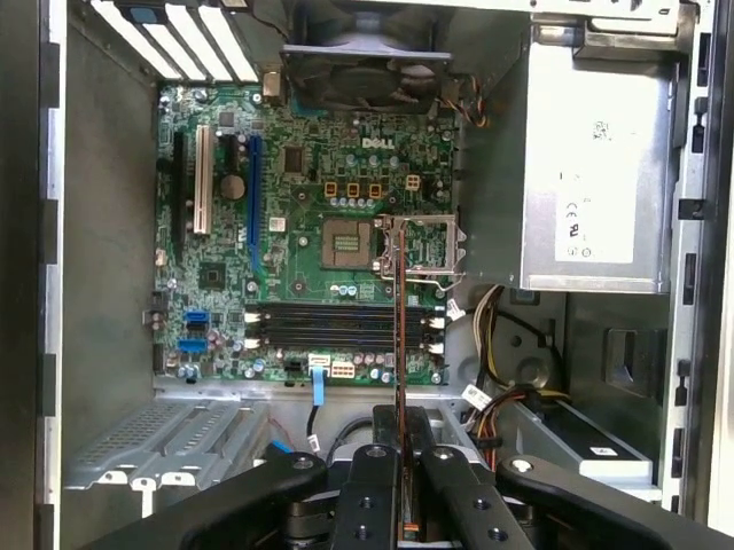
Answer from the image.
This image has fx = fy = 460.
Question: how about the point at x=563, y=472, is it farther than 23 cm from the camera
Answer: no

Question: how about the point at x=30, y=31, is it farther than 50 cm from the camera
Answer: no

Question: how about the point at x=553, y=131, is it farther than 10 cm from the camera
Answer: yes

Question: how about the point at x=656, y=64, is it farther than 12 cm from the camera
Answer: yes

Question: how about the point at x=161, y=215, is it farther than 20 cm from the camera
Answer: yes

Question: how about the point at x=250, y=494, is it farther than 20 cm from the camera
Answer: no

